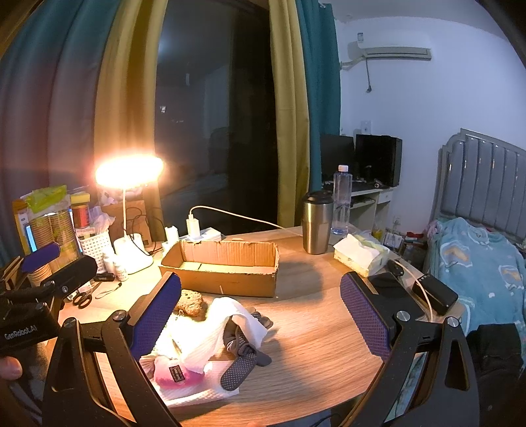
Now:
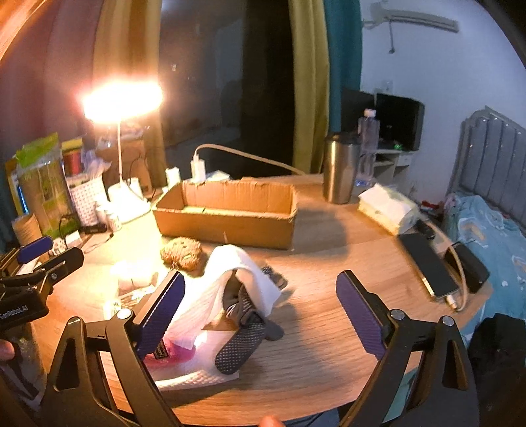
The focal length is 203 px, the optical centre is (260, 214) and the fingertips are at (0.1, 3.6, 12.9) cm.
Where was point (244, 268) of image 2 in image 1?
[239, 314]
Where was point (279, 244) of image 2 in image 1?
[265, 294]
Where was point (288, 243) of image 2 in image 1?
[272, 293]
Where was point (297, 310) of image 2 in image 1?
[281, 343]
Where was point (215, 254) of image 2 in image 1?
[214, 303]
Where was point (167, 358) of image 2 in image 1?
[183, 381]
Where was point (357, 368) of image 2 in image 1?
[330, 383]
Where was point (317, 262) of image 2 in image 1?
[297, 306]
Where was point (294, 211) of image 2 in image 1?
[276, 266]
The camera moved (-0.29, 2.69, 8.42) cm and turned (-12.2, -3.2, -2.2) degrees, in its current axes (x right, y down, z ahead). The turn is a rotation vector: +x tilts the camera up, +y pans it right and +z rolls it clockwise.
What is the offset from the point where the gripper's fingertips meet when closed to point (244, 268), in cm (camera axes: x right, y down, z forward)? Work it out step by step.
Match in image 1: (239, 314)
Lens distortion: small
Corrected for the turn = (239, 314) rotated by (12.2, 3.2, 2.2) degrees = (249, 264)
Disparity in x = 249 - 244 = 5 px, too small to triangulate
Depth ≈ 20.4 cm
Right of the camera ≈ -1.6 cm
Down from the camera ≈ 5.6 cm
From the fingertips = (right, down, depth) - fingertips = (-1.6, 5.6, 20.4) - (0.1, 3.6, 12.9) = (-1.7, 2.0, 7.5) cm
Is that point where the fingertips would close? no
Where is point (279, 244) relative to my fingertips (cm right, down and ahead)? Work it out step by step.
Match in image 1: (265, 294)
Lens distortion: small
Corrected for the turn = (265, 294) rotated by (12.2, 3.2, 2.2) degrees = (274, 248)
Disparity in x = 274 - 279 = -5 px, too small to triangulate
Depth ≈ 33.7 cm
Right of the camera ≈ 3.3 cm
Down from the camera ≈ 5.1 cm
From the fingertips = (right, down, depth) - fingertips = (3.3, 5.1, 33.7) - (0.1, 3.6, 12.9) = (3.2, 1.5, 20.8) cm
Is that point where the fingertips would close? no
